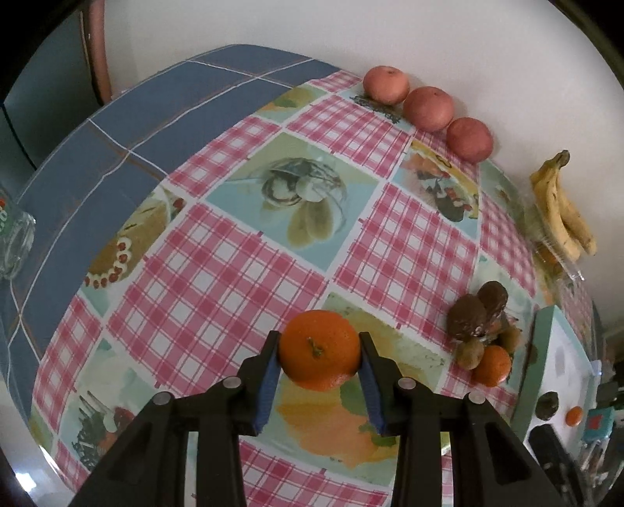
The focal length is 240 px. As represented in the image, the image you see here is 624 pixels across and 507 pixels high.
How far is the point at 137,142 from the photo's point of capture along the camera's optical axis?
0.582ft

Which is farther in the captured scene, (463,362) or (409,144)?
(409,144)

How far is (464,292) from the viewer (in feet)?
0.63

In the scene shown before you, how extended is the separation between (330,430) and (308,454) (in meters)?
0.02

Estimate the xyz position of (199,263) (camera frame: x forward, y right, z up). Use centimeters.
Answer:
(15.2, -8.1, 0.7)

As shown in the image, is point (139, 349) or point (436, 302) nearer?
point (139, 349)

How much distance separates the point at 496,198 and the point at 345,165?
24.9cm

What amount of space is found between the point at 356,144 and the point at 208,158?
15.1cm

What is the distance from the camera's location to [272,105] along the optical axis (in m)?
0.23

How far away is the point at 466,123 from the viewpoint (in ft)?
0.80

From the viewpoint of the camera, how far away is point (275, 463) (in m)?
0.12

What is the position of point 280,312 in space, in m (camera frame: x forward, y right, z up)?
(0.153, -0.023, -0.025)

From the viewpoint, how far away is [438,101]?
23.8 centimetres

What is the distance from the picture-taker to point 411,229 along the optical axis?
0.661 feet

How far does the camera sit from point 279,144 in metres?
0.21

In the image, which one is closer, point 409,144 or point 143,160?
point 143,160

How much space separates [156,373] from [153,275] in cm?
6.8

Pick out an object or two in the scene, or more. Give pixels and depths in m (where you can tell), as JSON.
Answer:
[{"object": "orange tangerine", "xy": [320, 361], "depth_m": 0.092}, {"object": "glass jar", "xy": [14, 246]}, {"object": "checked tablecloth", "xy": [218, 289], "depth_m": 0.149}]
